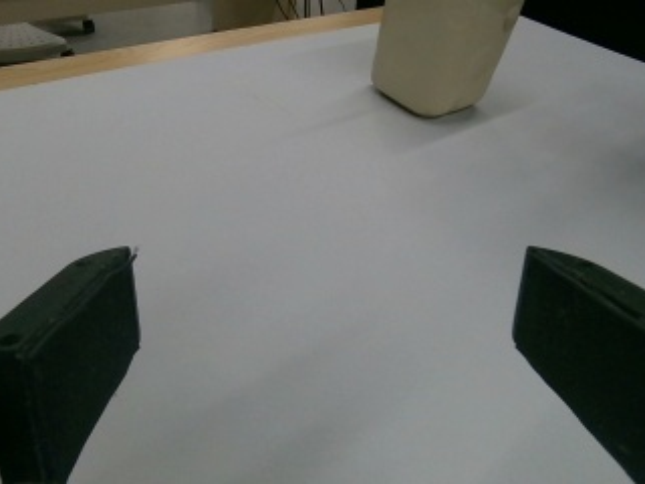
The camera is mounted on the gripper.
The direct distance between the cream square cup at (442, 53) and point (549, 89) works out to 0.183 meters.
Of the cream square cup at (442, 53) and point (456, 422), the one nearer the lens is point (456, 422).
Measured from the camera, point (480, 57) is 0.342 meters away.
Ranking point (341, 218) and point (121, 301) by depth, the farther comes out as point (341, 218).
